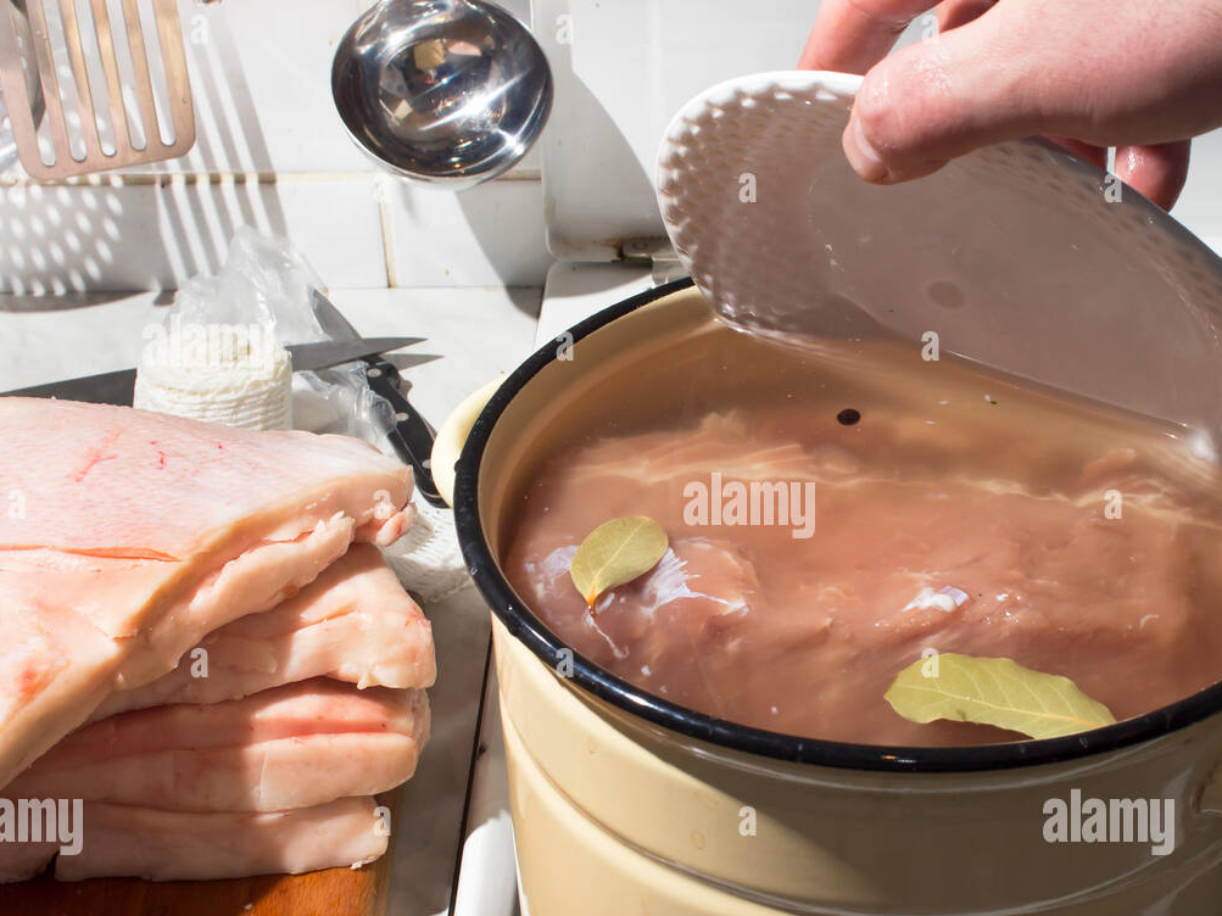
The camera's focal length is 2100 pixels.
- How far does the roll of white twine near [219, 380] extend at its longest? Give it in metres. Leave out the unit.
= 0.060
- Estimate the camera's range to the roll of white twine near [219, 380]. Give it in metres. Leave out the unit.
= 0.795
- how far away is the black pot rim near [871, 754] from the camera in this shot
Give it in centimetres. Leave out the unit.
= 47.9
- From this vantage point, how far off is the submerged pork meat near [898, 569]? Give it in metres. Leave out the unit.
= 0.608
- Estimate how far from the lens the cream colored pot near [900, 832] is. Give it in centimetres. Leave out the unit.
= 49.8
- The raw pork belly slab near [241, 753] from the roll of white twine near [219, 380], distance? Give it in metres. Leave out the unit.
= 0.186
